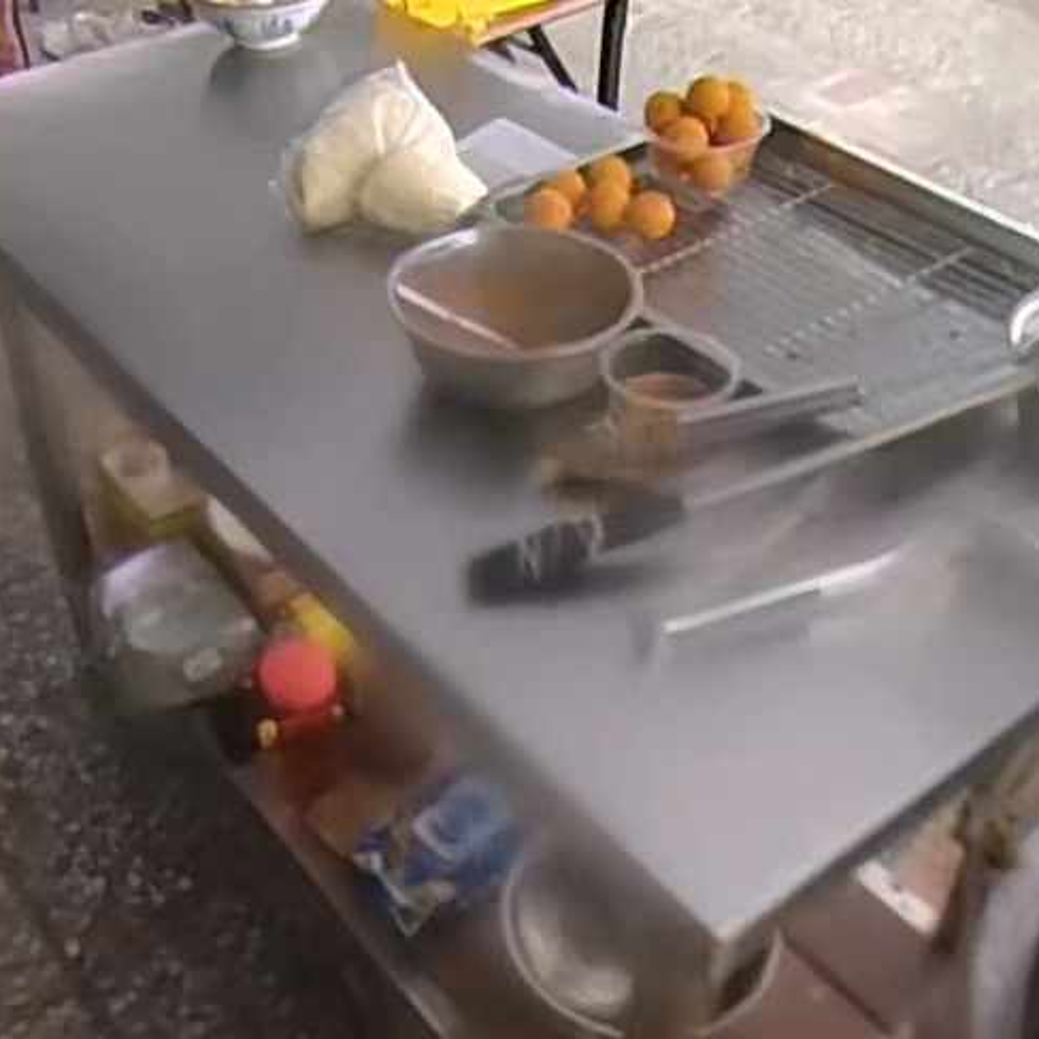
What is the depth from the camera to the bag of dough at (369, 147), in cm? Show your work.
Edge pixels: (300, 227), (444, 117)
Actual span parallel to the image plane ≈ 15.6 cm
Span in pixels = √((444 − 300)² + (227 − 117)²) = 181 px
Focal length ≈ 1360 px
Depth = focal length × actual span ÷ span in pixels = 1360 × 15.6 ÷ 181 = 117.2 cm
